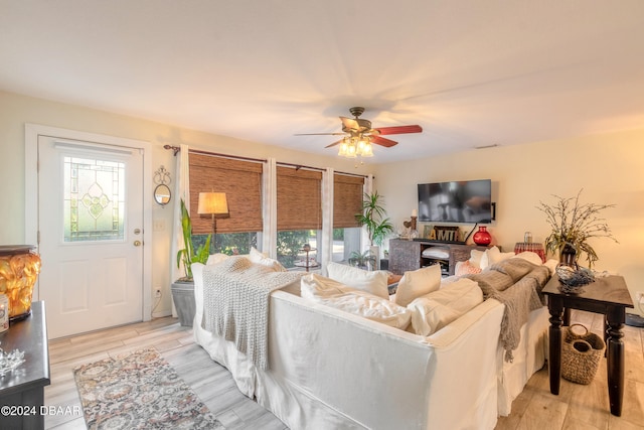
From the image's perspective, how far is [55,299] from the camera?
2.97m

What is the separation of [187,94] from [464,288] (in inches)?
104

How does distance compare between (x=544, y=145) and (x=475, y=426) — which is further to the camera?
(x=544, y=145)

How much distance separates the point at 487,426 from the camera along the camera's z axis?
1696 millimetres

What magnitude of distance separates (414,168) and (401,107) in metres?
2.88

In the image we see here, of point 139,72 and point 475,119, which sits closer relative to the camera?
point 139,72

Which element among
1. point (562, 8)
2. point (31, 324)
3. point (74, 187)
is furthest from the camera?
point (74, 187)

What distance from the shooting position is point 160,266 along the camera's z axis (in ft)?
11.9

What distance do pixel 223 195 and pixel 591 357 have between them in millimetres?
3567

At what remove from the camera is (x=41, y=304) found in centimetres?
130

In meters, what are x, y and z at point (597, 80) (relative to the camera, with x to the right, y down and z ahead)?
(2.05, -1.00, 2.26)

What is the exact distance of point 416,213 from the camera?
5379mm

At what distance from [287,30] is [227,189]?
2707 mm

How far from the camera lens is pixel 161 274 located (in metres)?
3.63

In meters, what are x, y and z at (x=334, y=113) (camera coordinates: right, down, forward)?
(0.13, -1.02, 3.06)

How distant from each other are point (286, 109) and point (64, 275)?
276cm

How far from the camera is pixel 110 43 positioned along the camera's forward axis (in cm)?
187

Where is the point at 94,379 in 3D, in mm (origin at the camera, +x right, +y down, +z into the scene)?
(-1723, 1240, 2293)

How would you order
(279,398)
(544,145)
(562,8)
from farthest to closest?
1. (544,145)
2. (279,398)
3. (562,8)

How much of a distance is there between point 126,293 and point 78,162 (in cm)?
147

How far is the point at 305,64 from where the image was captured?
2098 millimetres

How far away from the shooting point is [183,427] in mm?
1821

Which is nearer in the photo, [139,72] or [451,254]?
[139,72]
